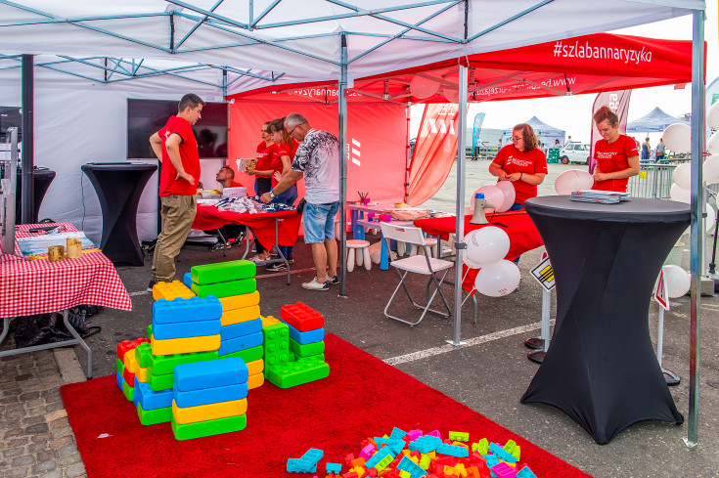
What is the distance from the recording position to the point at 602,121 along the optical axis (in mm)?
5082

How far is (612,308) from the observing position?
2846mm

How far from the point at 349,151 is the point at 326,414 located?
6.84 m

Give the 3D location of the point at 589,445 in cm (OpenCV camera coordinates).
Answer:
(114, 103, 284)

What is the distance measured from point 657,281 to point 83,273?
3.32 meters

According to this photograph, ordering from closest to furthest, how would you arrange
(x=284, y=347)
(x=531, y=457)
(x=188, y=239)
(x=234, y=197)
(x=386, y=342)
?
(x=531, y=457) < (x=284, y=347) < (x=386, y=342) < (x=234, y=197) < (x=188, y=239)

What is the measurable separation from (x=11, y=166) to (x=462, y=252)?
2.93 m

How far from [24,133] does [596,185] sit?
526cm

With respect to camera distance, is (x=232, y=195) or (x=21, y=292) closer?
(x=21, y=292)

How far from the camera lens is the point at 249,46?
5062mm

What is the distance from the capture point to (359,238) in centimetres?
748

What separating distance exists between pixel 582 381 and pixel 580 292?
0.47 metres

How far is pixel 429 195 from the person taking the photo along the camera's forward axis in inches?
399

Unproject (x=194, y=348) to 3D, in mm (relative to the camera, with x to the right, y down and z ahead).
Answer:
(-868, 575, 2992)

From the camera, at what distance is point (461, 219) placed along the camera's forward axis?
4.09m

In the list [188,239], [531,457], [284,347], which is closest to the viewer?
[531,457]

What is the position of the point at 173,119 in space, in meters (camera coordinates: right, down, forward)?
(-1.63, -1.04, 4.99)

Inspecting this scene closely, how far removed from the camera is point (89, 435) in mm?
2826

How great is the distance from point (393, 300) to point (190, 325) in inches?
109

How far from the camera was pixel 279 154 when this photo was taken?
250 inches

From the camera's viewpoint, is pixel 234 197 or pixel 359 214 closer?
pixel 234 197

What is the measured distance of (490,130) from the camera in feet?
131
